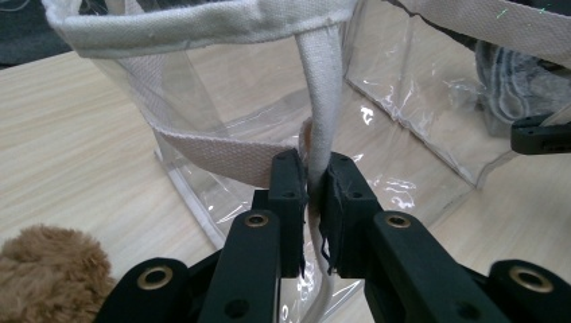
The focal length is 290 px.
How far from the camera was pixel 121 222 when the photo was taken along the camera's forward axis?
23.5 centimetres

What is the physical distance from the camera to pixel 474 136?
344 millimetres

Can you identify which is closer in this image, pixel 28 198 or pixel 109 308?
pixel 109 308

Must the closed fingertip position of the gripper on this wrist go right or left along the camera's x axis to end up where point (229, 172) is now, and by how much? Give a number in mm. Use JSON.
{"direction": "left", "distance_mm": 32}

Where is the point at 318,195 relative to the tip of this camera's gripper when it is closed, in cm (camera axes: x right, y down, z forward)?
(0.2, 0.4, -1.5)

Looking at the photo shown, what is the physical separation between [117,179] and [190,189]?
0.07 metres

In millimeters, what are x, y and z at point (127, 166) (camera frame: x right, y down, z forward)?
(-145, 4, 266)

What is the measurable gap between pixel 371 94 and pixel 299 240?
322mm

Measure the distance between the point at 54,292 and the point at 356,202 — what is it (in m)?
0.14

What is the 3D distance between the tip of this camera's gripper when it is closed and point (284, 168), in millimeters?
24

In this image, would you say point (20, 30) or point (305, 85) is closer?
point (305, 85)

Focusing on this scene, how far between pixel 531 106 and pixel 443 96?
9.2 cm

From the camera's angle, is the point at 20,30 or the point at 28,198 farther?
the point at 20,30

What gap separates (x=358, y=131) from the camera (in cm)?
32.6

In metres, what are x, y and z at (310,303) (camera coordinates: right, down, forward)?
(0.019, 0.107, 0.220)

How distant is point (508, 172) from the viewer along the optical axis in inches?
12.47

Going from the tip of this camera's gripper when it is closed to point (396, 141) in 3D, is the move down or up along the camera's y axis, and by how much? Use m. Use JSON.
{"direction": "up", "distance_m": 0.029}

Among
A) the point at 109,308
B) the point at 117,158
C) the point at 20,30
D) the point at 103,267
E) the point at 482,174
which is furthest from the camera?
the point at 20,30

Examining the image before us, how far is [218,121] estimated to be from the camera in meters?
0.31

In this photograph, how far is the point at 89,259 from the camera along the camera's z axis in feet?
0.52

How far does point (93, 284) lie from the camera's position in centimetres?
15.0

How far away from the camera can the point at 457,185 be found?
0.980 feet

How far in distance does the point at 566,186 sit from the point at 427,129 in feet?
0.51

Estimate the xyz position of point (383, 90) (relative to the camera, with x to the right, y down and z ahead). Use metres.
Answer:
(0.124, -0.090, 0.370)

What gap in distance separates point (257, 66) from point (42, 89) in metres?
0.24

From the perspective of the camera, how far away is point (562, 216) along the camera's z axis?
29.2 cm

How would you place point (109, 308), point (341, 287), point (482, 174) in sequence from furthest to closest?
1. point (482, 174)
2. point (341, 287)
3. point (109, 308)
